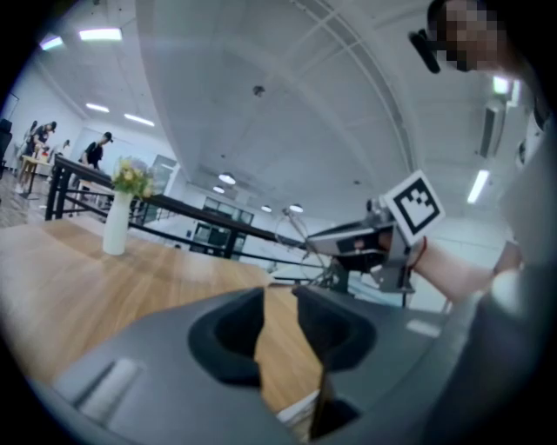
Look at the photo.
camera depth of pixel (206, 131) - 3.0 m
pixel (298, 101) distance from pixel (394, 204) - 3.1 m
distance to pixel (187, 197) minus distance to pixel (181, 142) - 3.0 m
